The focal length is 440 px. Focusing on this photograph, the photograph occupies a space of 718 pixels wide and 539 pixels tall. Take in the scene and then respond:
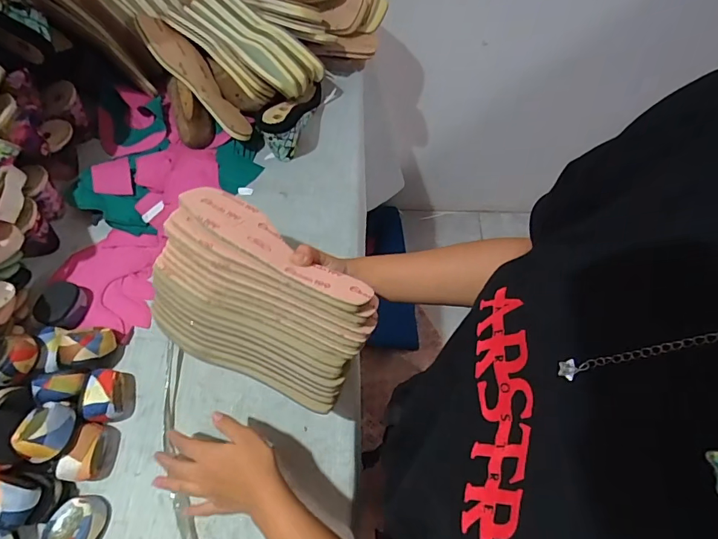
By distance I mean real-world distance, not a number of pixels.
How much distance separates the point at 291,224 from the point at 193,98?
25.5 centimetres

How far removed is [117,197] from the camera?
2.188 ft

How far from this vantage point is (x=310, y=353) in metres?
0.45

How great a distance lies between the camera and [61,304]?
1.917ft

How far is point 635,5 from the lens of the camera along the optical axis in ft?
2.96

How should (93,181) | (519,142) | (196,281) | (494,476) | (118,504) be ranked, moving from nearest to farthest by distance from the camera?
(494,476) < (196,281) < (118,504) < (93,181) < (519,142)

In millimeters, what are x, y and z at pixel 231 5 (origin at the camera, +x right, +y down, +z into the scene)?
(-208, -432, 718)

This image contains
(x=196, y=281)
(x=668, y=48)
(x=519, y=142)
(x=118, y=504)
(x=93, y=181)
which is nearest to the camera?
(x=196, y=281)

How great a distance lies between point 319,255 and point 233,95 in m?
0.41

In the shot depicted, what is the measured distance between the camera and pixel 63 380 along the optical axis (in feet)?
1.75

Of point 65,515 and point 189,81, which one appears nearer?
point 65,515

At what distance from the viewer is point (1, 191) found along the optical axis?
561mm

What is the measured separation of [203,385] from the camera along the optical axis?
22.61 inches

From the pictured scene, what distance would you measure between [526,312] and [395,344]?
3.662 feet

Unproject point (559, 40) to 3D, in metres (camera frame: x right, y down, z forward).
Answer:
(0.445, -0.508, 0.975)

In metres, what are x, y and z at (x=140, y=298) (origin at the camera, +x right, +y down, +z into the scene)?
(-0.314, 0.042, 0.631)

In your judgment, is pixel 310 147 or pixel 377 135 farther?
pixel 377 135

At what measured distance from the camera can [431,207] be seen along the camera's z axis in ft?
5.16

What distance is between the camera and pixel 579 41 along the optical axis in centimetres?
98.5

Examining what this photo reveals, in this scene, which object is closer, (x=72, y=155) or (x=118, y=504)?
(x=118, y=504)

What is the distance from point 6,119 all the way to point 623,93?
127.7 cm

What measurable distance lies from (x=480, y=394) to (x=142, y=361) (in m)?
0.50

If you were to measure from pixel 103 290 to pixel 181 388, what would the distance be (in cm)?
19.1
